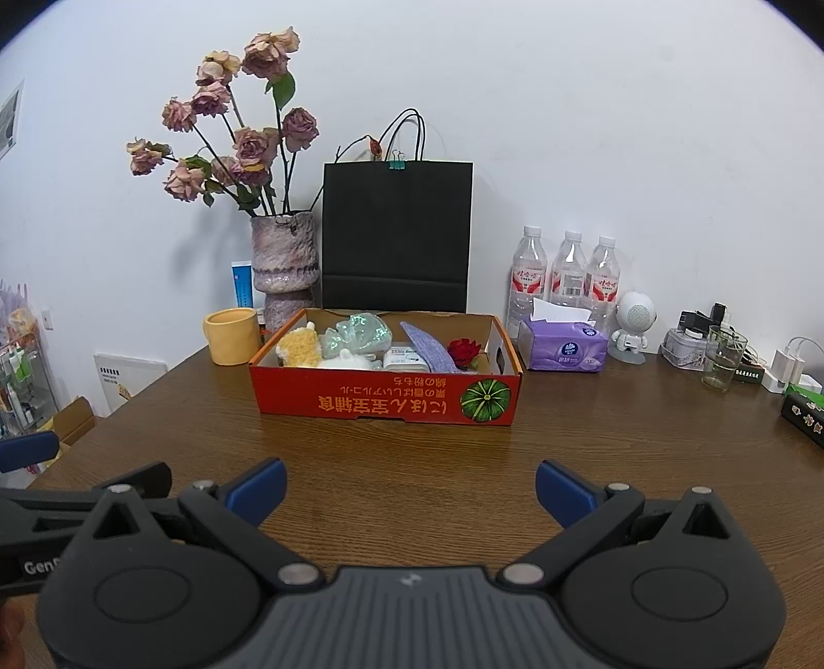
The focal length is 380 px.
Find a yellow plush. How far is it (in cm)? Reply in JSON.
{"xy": [302, 347], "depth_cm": 46.9}
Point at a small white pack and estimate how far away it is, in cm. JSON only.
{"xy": [405, 357], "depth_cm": 52.8}
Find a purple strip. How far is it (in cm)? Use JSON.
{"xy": [428, 347], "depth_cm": 53.1}
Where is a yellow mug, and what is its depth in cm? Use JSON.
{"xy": [232, 337], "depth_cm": 58.3}
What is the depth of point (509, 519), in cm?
32.2
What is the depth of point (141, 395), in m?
0.50
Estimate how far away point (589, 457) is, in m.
0.40
